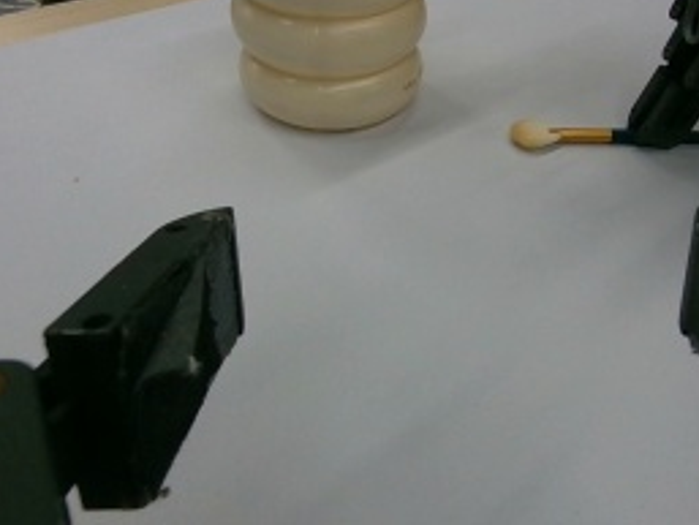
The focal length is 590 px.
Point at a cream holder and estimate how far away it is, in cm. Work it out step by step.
Location: (330, 14)
Endpoints: (232, 12), (425, 12)
Apparent size = 425 - 232 = 193 px
Actual size ≈ 9.7 cm
Distance from the camera = focal length * actual size / apparent size = 590 * 9.7 / 193 = 29.7 cm
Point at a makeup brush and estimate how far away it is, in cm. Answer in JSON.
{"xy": [534, 137], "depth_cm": 32.0}
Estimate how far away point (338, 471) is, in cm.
18.5
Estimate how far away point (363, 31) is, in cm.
28.3
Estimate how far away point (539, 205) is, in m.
0.288
